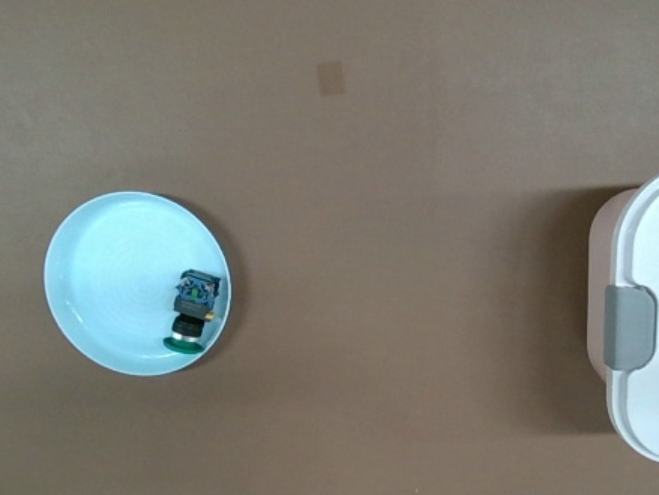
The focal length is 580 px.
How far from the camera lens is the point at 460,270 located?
1.881ft

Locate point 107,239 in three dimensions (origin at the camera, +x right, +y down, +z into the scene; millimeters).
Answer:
(-221, -7, 600)

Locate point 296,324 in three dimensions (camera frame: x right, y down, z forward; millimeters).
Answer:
(-33, 80, 595)

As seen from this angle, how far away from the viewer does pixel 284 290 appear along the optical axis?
0.592m

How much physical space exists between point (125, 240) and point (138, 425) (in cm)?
19.8

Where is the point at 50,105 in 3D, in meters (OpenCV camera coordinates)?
(-0.267, -0.135, 0.592)

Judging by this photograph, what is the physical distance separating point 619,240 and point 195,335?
392 mm

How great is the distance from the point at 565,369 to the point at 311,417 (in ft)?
0.884

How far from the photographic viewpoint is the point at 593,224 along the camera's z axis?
53.2cm

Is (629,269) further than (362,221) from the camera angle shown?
No

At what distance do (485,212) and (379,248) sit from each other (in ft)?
0.361

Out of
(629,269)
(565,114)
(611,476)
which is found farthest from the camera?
(611,476)

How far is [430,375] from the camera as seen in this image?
588mm

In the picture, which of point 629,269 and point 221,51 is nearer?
point 629,269

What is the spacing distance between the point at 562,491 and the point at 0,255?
0.637 metres

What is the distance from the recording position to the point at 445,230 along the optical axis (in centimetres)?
57.0

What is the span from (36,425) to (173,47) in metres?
0.420

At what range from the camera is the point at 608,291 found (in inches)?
16.72

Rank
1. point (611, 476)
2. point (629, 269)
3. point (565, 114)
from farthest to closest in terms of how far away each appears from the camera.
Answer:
1. point (611, 476)
2. point (565, 114)
3. point (629, 269)

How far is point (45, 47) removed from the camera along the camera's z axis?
0.585 m

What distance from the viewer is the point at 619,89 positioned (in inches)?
21.24

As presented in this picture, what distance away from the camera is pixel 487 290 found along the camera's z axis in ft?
1.880
